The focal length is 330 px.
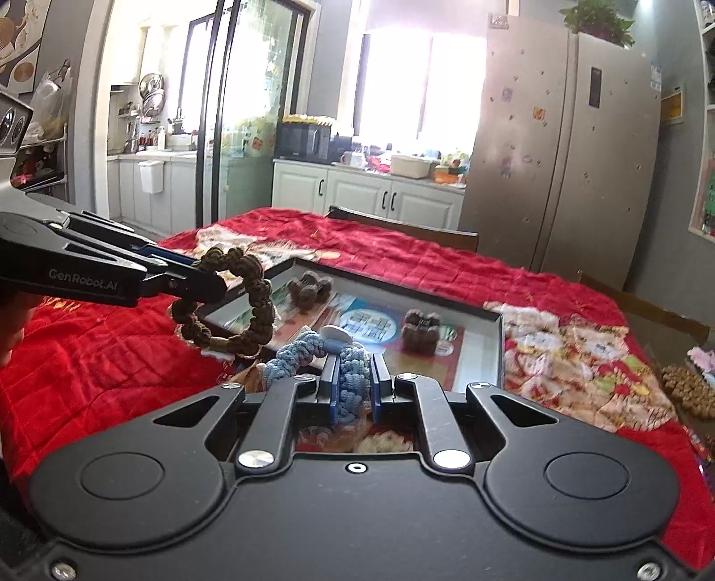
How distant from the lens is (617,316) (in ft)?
1.679

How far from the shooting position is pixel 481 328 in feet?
1.375

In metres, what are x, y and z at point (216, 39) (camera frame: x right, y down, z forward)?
(-0.847, -1.469, 1.491)

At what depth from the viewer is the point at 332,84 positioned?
7.446ft

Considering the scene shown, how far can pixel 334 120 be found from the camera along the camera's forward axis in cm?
216.6

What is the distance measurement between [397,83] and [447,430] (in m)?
2.609

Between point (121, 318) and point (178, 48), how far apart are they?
4135 mm

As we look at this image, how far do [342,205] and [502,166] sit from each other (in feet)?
3.556

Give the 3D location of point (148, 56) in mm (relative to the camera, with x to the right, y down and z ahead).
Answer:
(-2471, -2680, 2703)

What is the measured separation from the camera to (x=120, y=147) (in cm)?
309.4

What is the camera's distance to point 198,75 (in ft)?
9.480

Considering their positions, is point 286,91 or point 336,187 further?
point 286,91

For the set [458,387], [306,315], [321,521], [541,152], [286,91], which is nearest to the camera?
[321,521]

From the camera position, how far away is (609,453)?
0.046 metres

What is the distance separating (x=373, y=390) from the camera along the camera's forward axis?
0.107 meters

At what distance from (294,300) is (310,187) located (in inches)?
74.11

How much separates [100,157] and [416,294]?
1522mm

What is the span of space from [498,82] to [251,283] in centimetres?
152.8

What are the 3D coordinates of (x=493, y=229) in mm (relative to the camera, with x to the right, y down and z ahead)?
(643, -242, 1457)

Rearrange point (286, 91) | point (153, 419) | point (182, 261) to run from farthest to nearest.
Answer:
point (286, 91) → point (182, 261) → point (153, 419)

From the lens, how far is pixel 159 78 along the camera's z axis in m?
2.896

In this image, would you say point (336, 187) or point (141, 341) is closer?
point (141, 341)
